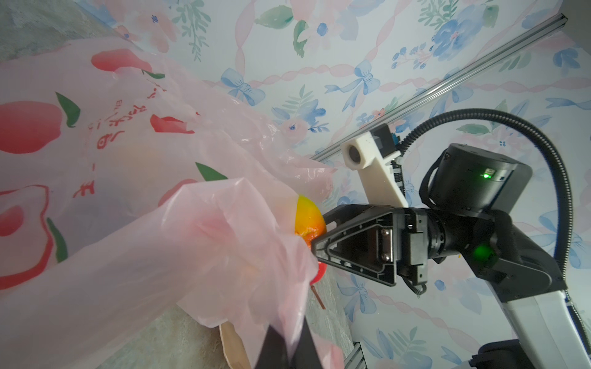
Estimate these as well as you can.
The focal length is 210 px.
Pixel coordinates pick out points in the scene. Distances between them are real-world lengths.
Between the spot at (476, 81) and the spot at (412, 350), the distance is 35.5 inches.
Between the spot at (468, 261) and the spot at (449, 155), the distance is 4.7 inches.
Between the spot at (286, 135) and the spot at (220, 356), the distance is 27.1 inches.
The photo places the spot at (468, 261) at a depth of 9.4 inches.
